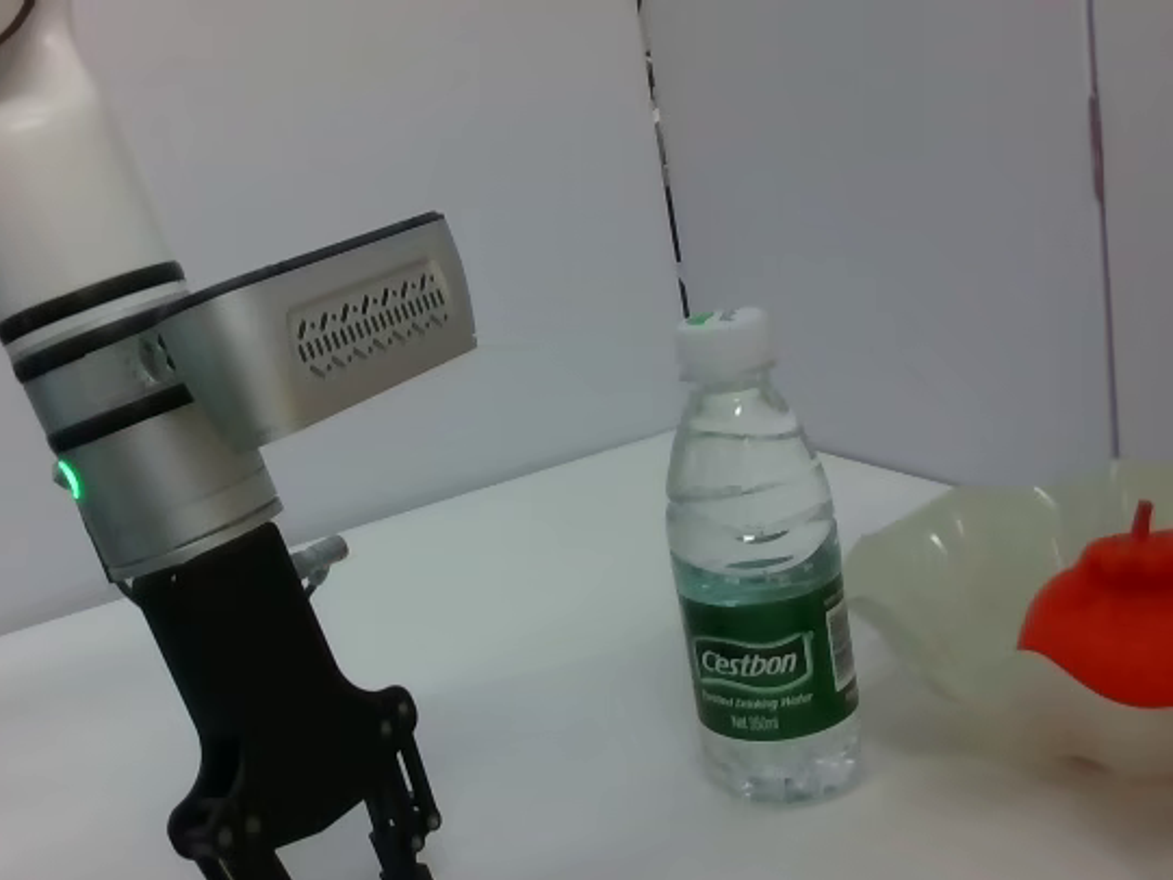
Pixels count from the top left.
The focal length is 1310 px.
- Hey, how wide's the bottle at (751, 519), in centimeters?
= 5.8
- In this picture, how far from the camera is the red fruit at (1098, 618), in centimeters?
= 46.3
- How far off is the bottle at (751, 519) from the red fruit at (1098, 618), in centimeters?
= 12.8
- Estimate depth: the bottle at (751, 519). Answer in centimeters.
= 45.1
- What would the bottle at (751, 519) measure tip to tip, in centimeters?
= 17.8
